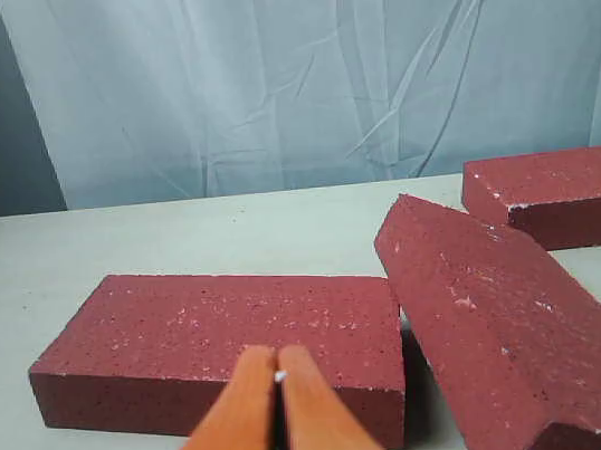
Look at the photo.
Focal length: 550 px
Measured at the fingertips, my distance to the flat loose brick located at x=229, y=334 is 0.250m.
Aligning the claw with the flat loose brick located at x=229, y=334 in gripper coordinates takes 0.029m to the left and 0.114m down.
